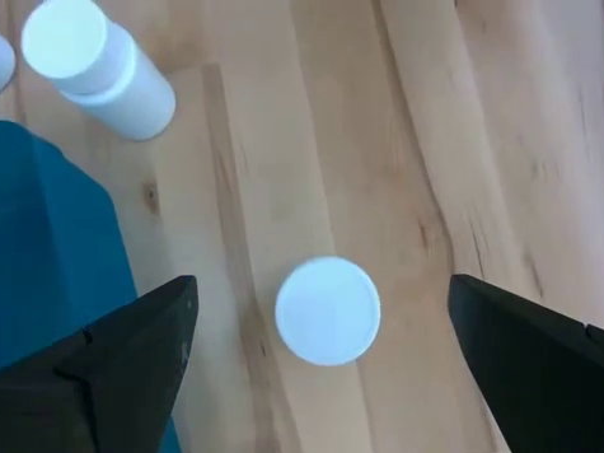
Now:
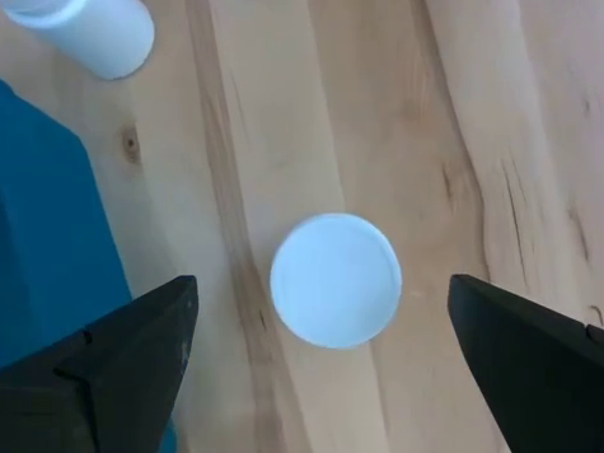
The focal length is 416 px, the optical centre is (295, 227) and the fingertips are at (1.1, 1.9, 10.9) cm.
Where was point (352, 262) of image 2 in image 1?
[341, 295]
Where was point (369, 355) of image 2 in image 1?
[357, 380]
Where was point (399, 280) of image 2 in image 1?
[379, 315]
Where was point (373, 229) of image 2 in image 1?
[359, 271]
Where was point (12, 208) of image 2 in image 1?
[63, 250]
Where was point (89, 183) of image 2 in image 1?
[115, 229]
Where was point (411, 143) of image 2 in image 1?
[391, 197]
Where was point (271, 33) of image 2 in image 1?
[274, 104]
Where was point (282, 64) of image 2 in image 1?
[283, 129]
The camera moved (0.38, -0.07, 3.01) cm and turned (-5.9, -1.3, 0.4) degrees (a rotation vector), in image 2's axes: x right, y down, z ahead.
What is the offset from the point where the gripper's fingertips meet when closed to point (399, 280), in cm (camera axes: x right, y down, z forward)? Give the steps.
Match in image 1: (379, 315)
Lens distortion: small
With the camera's turn undone = (379, 315) rotated by (5.9, 1.3, -0.4) degrees = (388, 271)
Shift in x = 388 − 399 = -11 px
Pixels from centre = 388 − 295 = 93 px
Depth = (focal length × move right − pixels from centre × move ahead) ÷ shift = (416 × 0.38 − 93 × 3.01) ÷ (-11) = (158.08 − 279.93) ÷ (-11) = -121.85 ÷ (-11) = 11.1 cm
Right of the camera = (x − centre x) × depth ÷ focal length = (399 − 295) × 11.1 ÷ 416 = 2.8 cm
Down from the camera = (y − centre y) × depth ÷ focal length = (280 − 227) × 11.1 ÷ 416 = 1.4 cm
Offset = (right, down, depth) − fingertips = (2.8, 1.4, 11.1) − (1.1, 1.9, 10.9) = (1.7, -0.5, 0.2) cm
Between the fingers? yes
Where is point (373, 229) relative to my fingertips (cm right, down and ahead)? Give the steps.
Match in image 1: (359, 271)
Lens distortion: small
With the camera's turn undone = (359, 271) rotated by (5.9, 1.3, -0.4) degrees = (368, 228)
Shift in x = 368 − 373 = -5 px, too small to triangulate
Depth by eye ≈ 11.1 cm
Right of the camera = (x − centre x) × depth ÷ focal length = (373 − 295) × 11.1 ÷ 416 = 2.1 cm
Down from the camera = (y − centre y) × depth ÷ focal length = (229 − 227) × 11.1 ÷ 416 = 0.1 cm
Offset = (right, down, depth) − fingertips = (2.1, 0.1, 11.1) − (1.1, 1.9, 10.9) = (1.0, -1.8, 0.2) cm
Between the fingers? maybe
